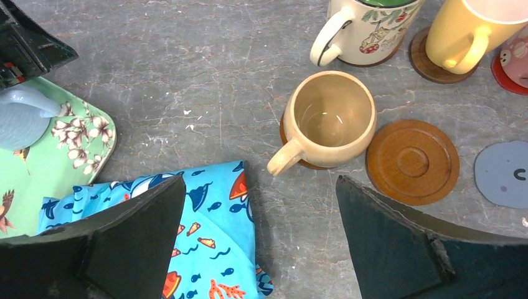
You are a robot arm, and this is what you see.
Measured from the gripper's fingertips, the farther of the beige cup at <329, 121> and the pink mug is the pink mug.
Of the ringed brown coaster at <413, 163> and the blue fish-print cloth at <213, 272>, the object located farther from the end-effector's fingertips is the ringed brown coaster.
